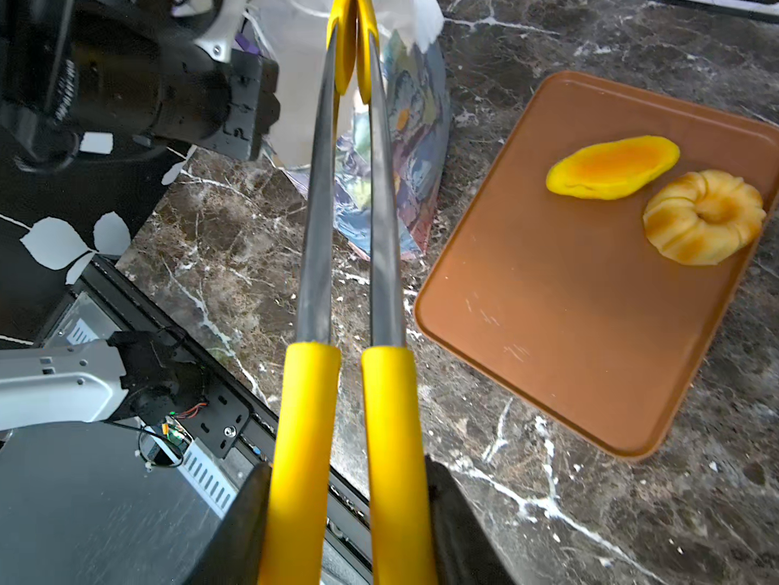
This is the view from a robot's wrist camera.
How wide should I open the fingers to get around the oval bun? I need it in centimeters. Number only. 6.2
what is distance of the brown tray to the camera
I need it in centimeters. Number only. 41.1
